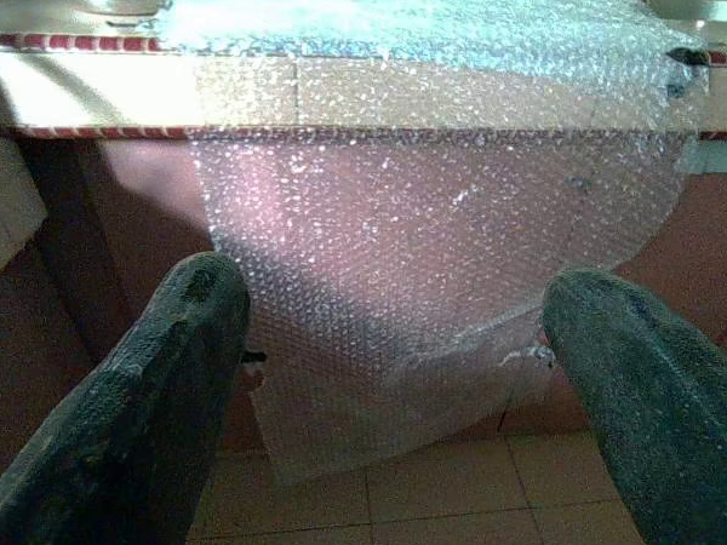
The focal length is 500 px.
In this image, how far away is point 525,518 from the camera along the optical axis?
2.672 feet

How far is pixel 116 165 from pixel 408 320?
34.4 cm

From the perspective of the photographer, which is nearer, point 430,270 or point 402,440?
point 430,270

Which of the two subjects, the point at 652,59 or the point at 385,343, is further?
the point at 385,343

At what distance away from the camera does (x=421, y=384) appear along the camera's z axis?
0.631 metres

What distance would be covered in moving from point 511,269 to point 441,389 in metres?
0.205

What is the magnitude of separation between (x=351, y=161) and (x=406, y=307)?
18.3 cm

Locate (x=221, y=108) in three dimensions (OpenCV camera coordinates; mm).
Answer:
(-119, -138, 410)

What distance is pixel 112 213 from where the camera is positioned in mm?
518

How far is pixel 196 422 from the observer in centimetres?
7.5

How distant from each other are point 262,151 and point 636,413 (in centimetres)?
40.7

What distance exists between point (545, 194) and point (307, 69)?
0.257m

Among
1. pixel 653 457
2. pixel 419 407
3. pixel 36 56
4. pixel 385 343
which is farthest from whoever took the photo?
pixel 419 407

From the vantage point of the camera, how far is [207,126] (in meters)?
0.419

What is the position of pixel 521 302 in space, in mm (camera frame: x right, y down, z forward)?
(186, 35, 572)

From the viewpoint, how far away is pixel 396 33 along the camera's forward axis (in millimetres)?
392

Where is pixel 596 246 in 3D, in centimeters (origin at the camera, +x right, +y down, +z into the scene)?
(25.5, -2.9, 52.9)

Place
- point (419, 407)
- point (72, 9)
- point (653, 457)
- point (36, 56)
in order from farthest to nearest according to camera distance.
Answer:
point (419, 407) → point (72, 9) → point (36, 56) → point (653, 457)

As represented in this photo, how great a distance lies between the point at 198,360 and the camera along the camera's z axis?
0.074 metres

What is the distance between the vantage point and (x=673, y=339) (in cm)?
7.0

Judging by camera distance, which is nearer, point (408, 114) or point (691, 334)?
point (691, 334)

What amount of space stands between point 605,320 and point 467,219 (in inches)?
16.52

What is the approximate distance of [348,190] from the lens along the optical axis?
1.516 feet
